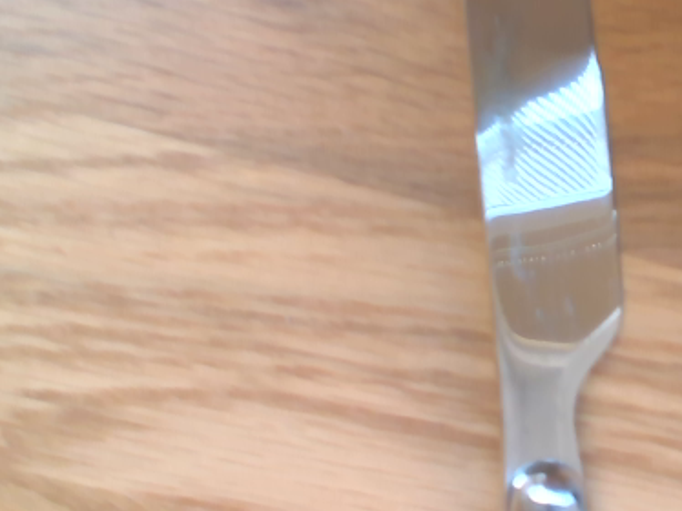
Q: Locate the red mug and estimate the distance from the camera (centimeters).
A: Not found.
Q: Measure how far the surface at <573, 427> and the surface at <50, 216> are from each other. No need to be exact.
A: 7 cm.
Q: How much is the distance from the surface at <194, 349> to the knife @ <546, 187>? No need to be exact.
A: 5 cm.
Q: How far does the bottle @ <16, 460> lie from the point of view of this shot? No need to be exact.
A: No bottle in view.
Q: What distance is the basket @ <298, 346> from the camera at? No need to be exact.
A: Not visible.
